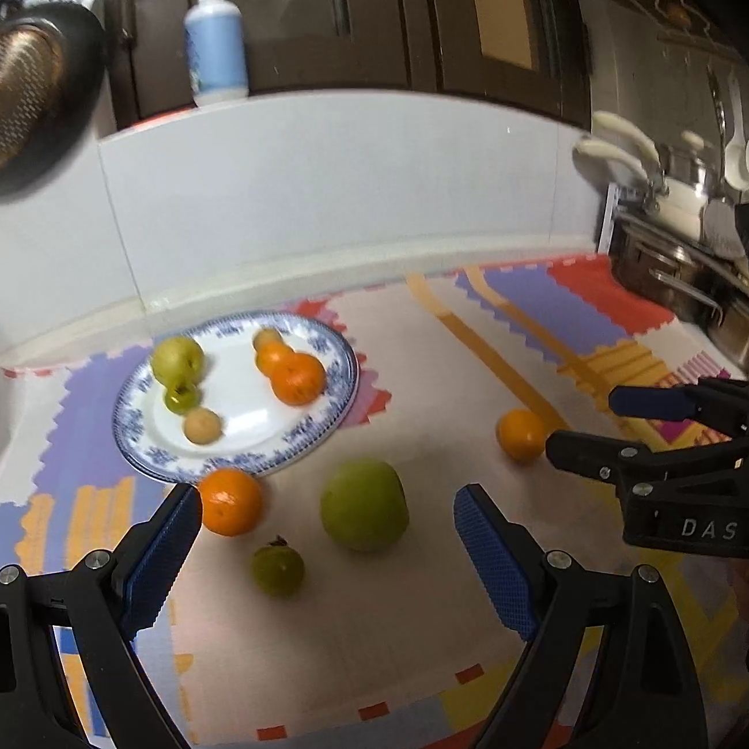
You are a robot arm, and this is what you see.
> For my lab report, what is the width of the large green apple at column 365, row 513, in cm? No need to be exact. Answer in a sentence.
A gripper closing on the large green apple at column 365, row 513 needs an opening of about 4 centimetres.
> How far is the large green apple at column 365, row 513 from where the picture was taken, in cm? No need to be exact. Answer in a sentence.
Measured from the camera, the large green apple at column 365, row 513 is 16 centimetres away.
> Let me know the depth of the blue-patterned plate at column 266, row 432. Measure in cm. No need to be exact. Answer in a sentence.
The z-distance from the camera to the blue-patterned plate at column 266, row 432 is 26 centimetres.
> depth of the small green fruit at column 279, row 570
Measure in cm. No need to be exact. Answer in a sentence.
The small green fruit at column 279, row 570 sits 16 centimetres from the camera.
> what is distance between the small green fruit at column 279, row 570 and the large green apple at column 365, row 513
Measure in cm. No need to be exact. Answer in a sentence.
The distance from the small green fruit at column 279, row 570 to the large green apple at column 365, row 513 is 5 centimetres.
